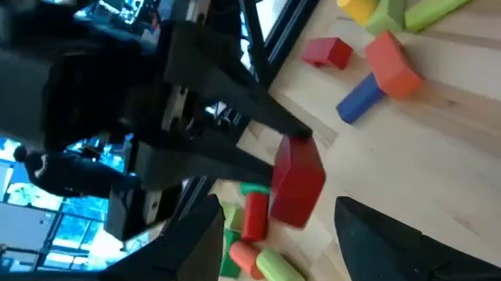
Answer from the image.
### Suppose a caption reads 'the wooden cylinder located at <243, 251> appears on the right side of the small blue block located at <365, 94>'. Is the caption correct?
no

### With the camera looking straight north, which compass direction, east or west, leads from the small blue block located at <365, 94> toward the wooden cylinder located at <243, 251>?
west

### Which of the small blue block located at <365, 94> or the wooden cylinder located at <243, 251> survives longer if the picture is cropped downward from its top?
the wooden cylinder

